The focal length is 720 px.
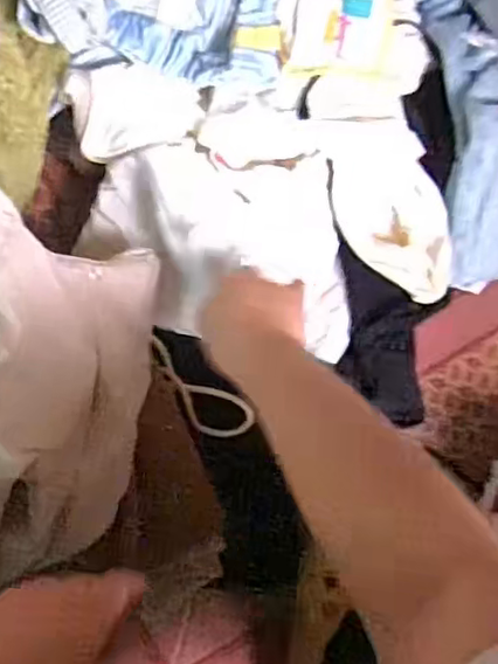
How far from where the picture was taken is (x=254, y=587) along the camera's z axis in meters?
0.727

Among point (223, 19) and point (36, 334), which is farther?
point (223, 19)

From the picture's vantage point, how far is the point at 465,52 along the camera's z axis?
629 millimetres

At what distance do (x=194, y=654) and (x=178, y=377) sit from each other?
10.94 inches

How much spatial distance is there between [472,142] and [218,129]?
213 millimetres

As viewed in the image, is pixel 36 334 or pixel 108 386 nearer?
pixel 36 334

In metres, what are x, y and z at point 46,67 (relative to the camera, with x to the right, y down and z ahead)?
(-0.177, -0.233, 0.606)

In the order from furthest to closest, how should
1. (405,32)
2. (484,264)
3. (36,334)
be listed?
1. (484,264)
2. (405,32)
3. (36,334)

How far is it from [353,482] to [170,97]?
388mm

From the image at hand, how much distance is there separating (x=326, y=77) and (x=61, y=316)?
0.302 metres

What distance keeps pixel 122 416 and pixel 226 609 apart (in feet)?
0.857

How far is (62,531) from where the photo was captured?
0.563m

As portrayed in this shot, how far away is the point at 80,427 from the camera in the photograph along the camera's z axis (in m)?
0.552

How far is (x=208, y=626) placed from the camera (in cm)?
71.7

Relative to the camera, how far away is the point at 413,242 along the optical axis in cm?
66.6

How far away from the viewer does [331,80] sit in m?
0.615

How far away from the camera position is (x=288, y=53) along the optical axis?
605 millimetres

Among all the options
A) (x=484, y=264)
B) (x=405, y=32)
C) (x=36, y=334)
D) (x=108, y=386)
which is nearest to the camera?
(x=36, y=334)

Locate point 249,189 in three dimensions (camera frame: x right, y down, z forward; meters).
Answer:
(0.000, -0.128, 0.647)

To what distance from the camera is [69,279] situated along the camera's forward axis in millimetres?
542

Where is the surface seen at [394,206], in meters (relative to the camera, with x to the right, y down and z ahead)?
(0.131, -0.115, 0.672)

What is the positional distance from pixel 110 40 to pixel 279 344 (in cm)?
30.8

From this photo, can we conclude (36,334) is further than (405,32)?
No
